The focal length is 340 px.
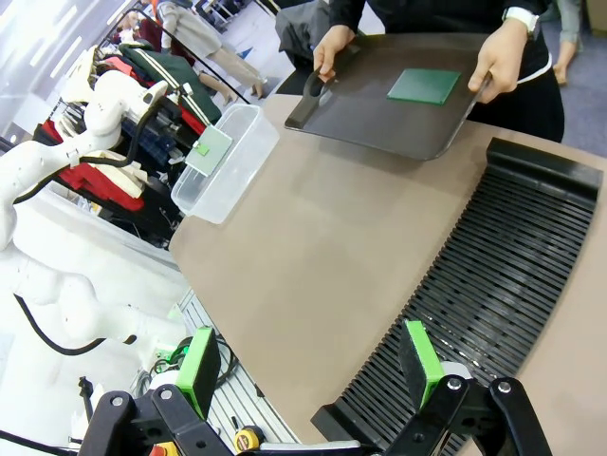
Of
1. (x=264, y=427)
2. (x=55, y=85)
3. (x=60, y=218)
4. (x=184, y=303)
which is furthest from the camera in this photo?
(x=55, y=85)

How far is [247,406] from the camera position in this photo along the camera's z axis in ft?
2.43

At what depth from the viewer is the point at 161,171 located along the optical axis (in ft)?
6.41

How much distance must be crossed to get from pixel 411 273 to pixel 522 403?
42.2cm

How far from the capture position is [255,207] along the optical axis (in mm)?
821

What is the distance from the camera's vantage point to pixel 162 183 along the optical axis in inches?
85.53

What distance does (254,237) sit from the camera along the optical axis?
0.77m

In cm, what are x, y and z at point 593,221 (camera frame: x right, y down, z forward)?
(36.3, -1.8, 32.1)

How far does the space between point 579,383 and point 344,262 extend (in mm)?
411

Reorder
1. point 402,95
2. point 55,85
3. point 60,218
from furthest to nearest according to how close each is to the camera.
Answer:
point 55,85
point 60,218
point 402,95

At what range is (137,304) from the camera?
194.9cm

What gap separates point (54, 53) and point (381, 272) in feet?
21.62

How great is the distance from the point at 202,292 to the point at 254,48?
439.0cm

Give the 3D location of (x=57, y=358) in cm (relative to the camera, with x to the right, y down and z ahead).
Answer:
(-116.4, 57.7, 124.7)

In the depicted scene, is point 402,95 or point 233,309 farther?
point 233,309

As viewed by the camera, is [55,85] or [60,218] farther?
[55,85]

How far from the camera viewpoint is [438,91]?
1.632 ft

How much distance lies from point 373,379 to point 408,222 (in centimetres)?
24.8

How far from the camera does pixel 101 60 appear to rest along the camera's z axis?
1.53 m

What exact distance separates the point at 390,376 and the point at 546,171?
0.34m

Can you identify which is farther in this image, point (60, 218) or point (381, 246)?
point (60, 218)

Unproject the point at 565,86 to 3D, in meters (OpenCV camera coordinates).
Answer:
(1.362, -0.775, 1.288)

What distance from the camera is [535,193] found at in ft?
1.28
